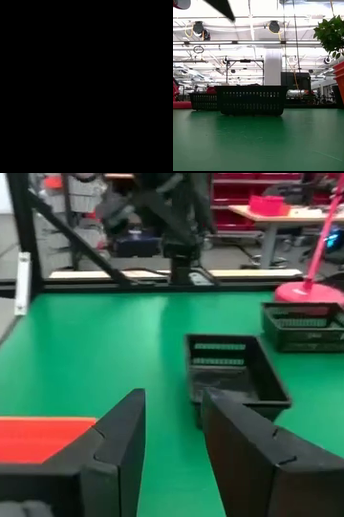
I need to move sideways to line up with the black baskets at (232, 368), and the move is 12.9 cm to the right.
